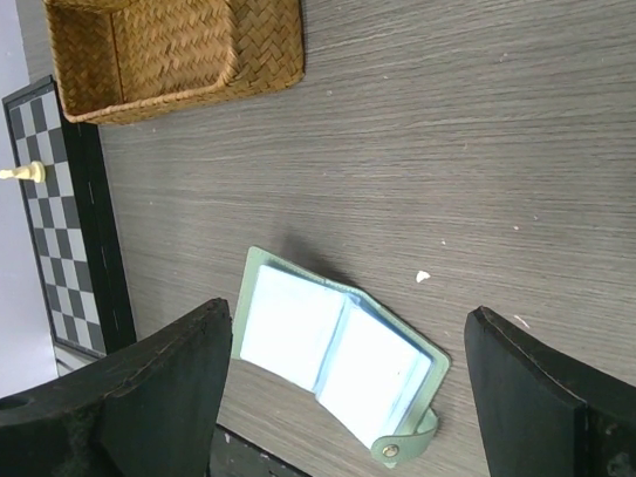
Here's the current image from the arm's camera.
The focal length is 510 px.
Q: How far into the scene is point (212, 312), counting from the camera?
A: 0.132 metres
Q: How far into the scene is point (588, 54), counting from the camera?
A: 0.220 metres
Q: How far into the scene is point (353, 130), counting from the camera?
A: 0.323 metres
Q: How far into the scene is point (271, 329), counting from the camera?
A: 0.372 metres
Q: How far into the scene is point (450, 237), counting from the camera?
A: 0.287 metres
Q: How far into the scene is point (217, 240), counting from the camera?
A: 0.451 metres
